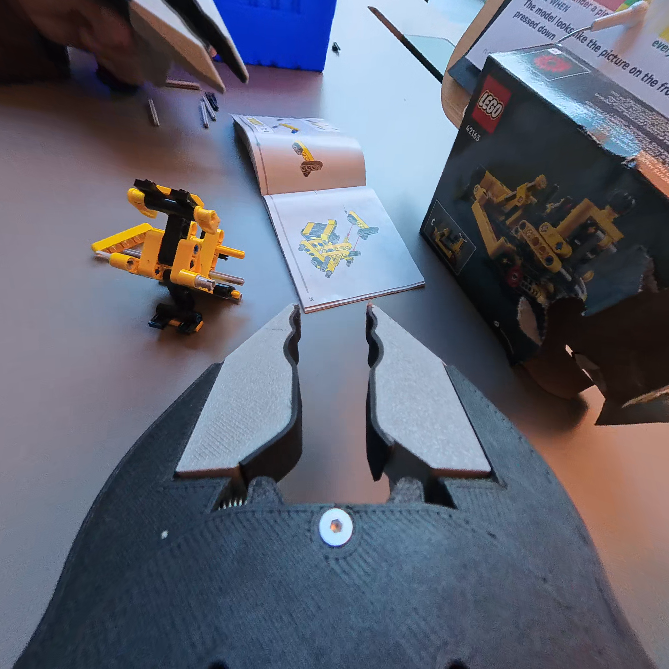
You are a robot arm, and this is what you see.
Depth of the instruction booklet near (325, 217) from the viewer? Use cm.
Answer: 23.7 cm
Need to know if the dark set box near (543, 224) is further from the camera than the spot at pixel (377, 323). Return a boolean.
Answer: True
Between the smooth grey counter near (72, 362) and the spot at pixel (622, 303), which is at greater depth?
Answer: The smooth grey counter near (72, 362)
Report the depth value at the blue bin near (278, 32). Use cm.
Answer: 32.4 cm
How far is the smooth grey counter near (72, 362) located from the blue bin near (278, 32)? Use cm.
Answer: 40.9 cm
How far away from the viewer does the spot at pixel (465, 411) sit? Use cm.
Answer: 7.8 cm
how far is the instruction booklet near (325, 217) from the dark set box near (543, 224) in real life
Use cm.
Answer: 15.3 cm
If you stretched a string from the spot at pixel (244, 140) straight to the spot at pixel (648, 347), how long would it be? Use cm.
Answer: 31.3 cm
